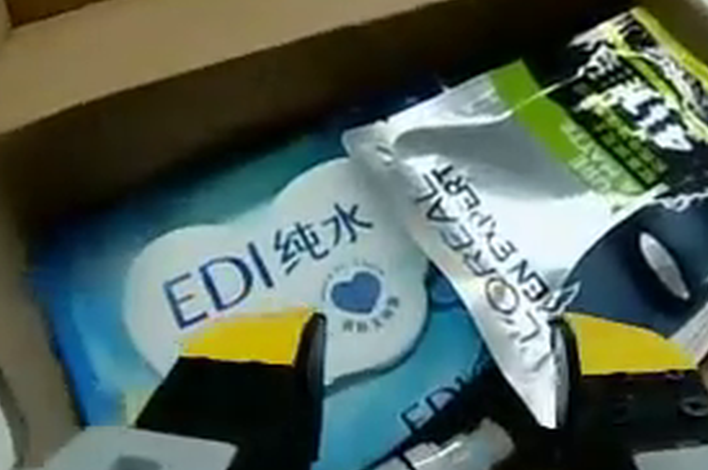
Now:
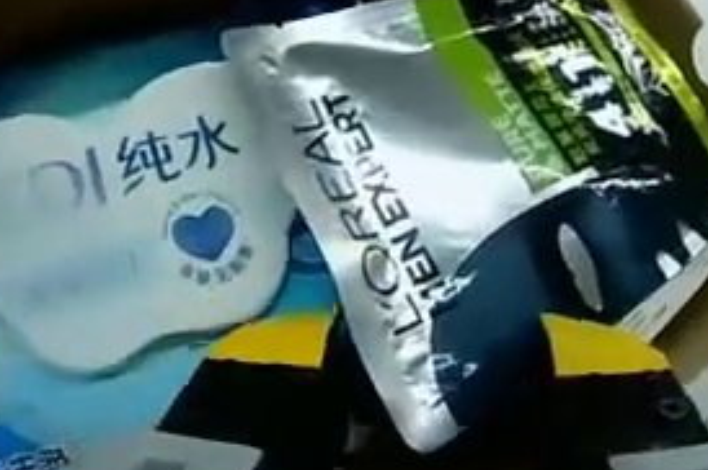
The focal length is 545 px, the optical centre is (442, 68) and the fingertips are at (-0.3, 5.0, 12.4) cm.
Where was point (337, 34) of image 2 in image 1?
[433, 119]
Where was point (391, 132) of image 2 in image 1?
[492, 188]
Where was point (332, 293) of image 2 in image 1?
[468, 321]
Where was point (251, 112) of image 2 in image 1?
[378, 193]
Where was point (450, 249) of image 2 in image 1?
[554, 270]
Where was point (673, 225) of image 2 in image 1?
out of view
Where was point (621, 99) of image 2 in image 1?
[679, 120]
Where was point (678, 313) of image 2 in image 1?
out of view
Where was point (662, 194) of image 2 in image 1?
out of view
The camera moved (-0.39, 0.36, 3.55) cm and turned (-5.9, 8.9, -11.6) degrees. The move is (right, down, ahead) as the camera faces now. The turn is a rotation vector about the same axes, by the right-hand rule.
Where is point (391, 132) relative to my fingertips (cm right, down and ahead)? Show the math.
Match in image 1: (492, 188)
Lens distortion: small
Corrected for the turn = (492, 188) rotated by (5.9, -8.9, 11.6) degrees = (388, 130)
Disparity in x = 388 - 391 = -3 px, too small to triangulate
Depth by eye: about 14.4 cm
Right of the camera = (x - centre x) * depth / focal length = (391 - 442) * 14.4 / 545 = -1.3 cm
Down from the camera = (y - centre y) * depth / focal length = (132 - 68) * 14.4 / 545 = 1.7 cm
From the fingertips = (right, down, depth) - fingertips = (-1.3, 1.7, 14.4) - (-0.3, 5.0, 12.4) = (-1.0, -3.3, 2.0) cm
Would closing now pinch that exact spot? no
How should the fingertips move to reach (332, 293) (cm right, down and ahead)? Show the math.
Match in image 1: (468, 321)
Lens distortion: too large to triangulate
Depth by eye: about 13.1 cm
Right of the camera: about -2.9 cm
Down from the camera: about 5.8 cm
From the fingertips = (right, down, depth) - fingertips = (-2.9, 5.8, 13.1) - (-0.3, 5.0, 12.4) = (-2.6, 0.8, 0.7) cm
Would closing now pinch that exact spot? maybe
